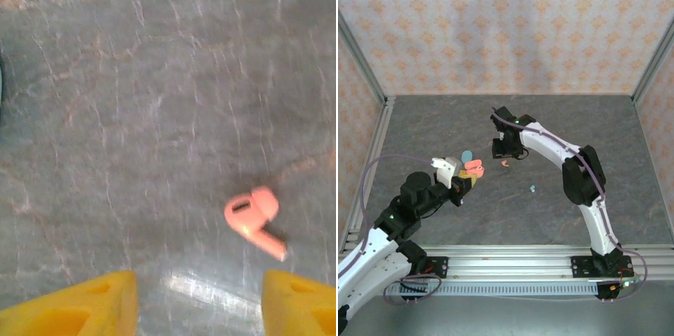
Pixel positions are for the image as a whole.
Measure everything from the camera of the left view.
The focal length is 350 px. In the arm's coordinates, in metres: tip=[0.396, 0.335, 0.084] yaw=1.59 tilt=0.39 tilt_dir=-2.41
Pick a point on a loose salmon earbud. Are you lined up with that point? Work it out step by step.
Loose salmon earbud: at (255, 216)
Going straight down, the gripper lands at: (231, 223)
Offset right in the image ≈ 0.009 m
Offset up in the image ≈ 0.003 m
Image right, in the arm's axes = (cos(yaw), sin(yaw)) = (cos(1.59), sin(1.59)) = (-0.019, 1.000)
Image up, in the arm's axes = (-sin(yaw), cos(yaw)) = (-1.000, -0.019)
Move = offset right × image right + offset up × image up = 0.009 × (-0.019, 1.000) + 0.003 × (-1.000, -0.019) = (-0.003, 0.009) m
Goal = tip + move = (0.396, 0.335) + (-0.003, 0.009) = (0.393, 0.344) m
Length of the move = √((-0.003)² + 0.009²) = 0.009 m
Lined up (within 0.02 m)? 0.009 < 0.02, so yes
